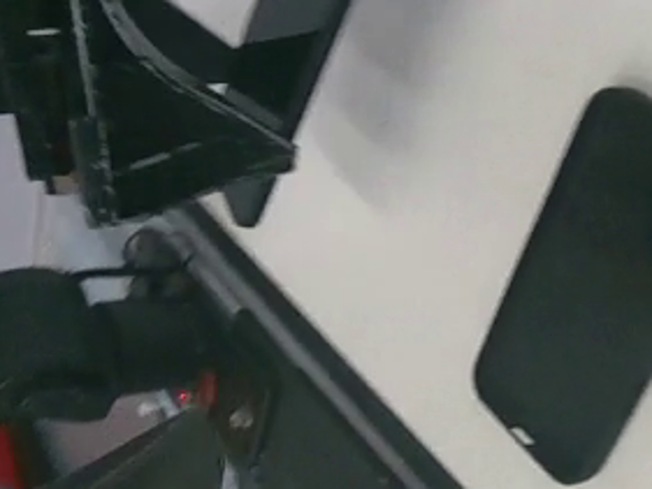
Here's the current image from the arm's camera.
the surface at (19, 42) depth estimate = 325mm
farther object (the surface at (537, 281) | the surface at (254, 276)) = the surface at (254, 276)
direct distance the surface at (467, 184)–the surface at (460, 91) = 42mm
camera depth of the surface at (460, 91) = 410mm
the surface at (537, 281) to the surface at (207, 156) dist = 141mm
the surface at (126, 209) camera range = 355mm
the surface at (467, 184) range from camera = 408mm
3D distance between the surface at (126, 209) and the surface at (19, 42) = 67mm
